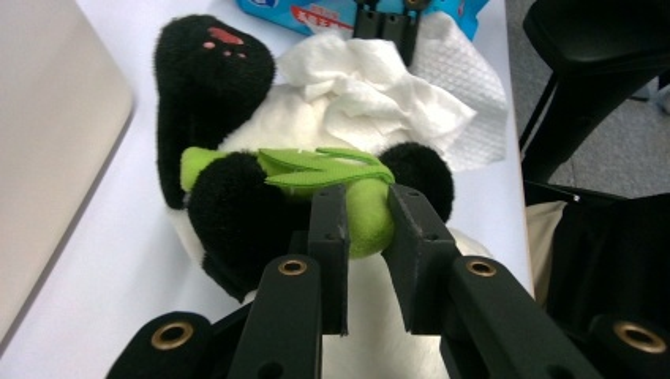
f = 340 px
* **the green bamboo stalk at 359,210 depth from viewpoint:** 0.10 meters
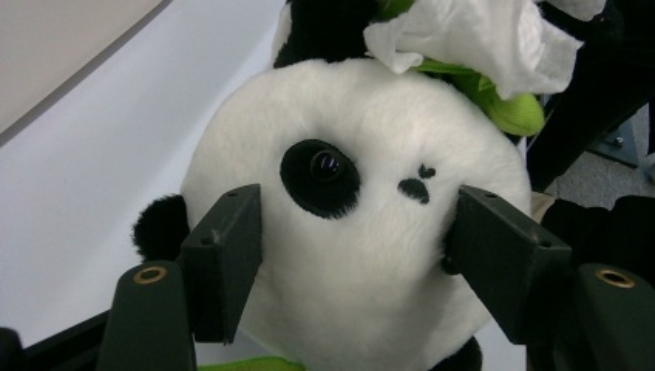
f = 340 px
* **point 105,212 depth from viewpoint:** 0.19 meters
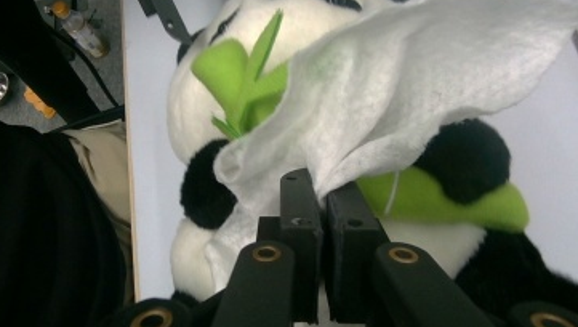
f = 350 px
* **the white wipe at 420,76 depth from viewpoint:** 0.10 meters
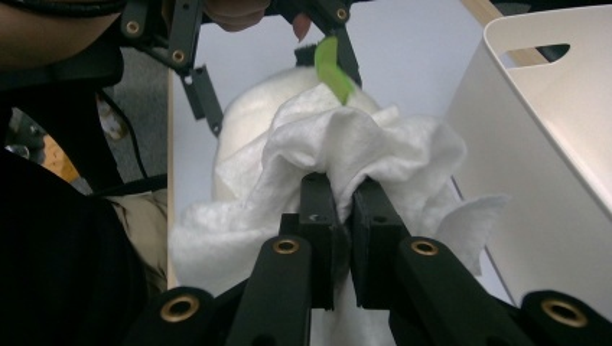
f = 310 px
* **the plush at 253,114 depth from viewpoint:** 0.14 meters
